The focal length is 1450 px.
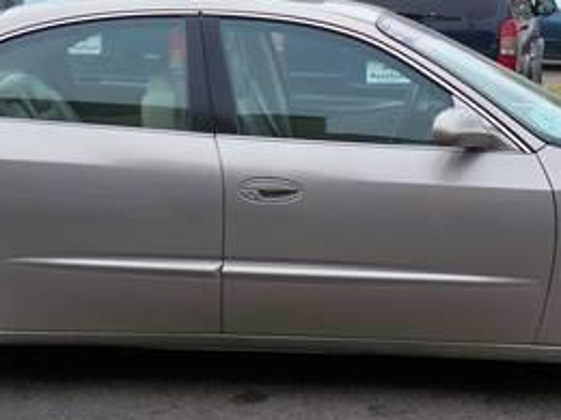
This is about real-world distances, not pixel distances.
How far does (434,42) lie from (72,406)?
2.08 m

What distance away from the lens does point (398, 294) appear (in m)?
5.35

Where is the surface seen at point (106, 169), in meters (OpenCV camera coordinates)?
(-0.65, -0.15, 5.43)

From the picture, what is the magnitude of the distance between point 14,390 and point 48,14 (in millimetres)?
1510

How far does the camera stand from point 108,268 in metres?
5.46

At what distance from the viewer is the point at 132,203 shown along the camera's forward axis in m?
5.42

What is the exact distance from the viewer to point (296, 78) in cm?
554

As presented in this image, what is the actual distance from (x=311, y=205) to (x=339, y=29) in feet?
2.36

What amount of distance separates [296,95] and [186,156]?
1.59 feet

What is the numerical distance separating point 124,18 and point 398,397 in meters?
1.83

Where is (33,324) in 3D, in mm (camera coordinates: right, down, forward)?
(-953, 441, 5580)

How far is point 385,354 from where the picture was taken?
18.0 ft

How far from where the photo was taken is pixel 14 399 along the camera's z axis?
18.6 feet

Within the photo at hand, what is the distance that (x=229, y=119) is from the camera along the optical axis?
5.49 meters

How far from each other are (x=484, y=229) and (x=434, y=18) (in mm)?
4697

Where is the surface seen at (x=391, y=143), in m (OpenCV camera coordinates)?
(0.42, -0.25, 5.43)

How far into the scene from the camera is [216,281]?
541 cm

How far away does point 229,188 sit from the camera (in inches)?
212
